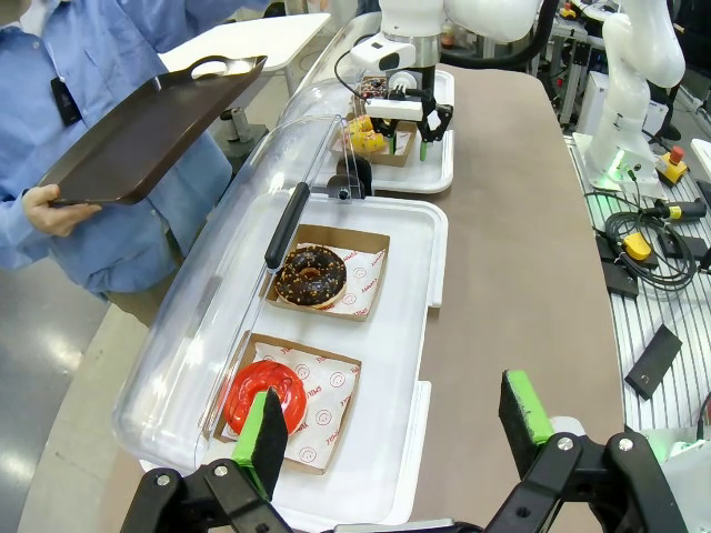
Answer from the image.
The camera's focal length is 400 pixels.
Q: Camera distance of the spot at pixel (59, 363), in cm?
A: 143.9 cm
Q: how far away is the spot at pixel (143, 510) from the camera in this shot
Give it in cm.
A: 7.5 cm
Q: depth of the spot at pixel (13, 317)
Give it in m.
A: 1.570 m
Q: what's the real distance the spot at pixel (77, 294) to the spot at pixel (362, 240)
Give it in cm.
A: 175.0 cm
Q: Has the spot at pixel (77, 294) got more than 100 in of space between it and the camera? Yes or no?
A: no
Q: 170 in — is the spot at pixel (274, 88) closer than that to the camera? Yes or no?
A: yes
